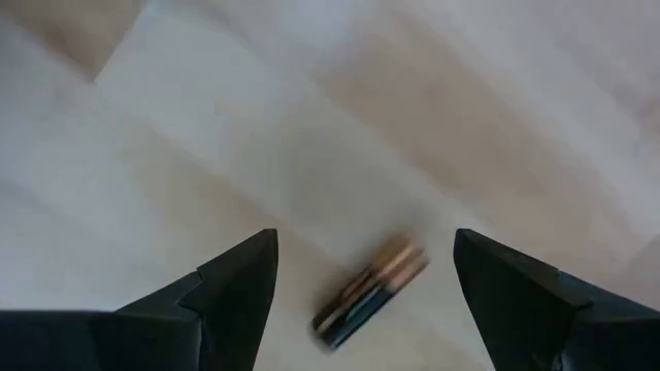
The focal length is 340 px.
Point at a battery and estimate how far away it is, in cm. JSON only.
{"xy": [368, 289], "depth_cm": 12.0}
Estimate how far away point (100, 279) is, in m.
0.12
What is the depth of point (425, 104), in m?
0.11
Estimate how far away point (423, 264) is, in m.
0.12
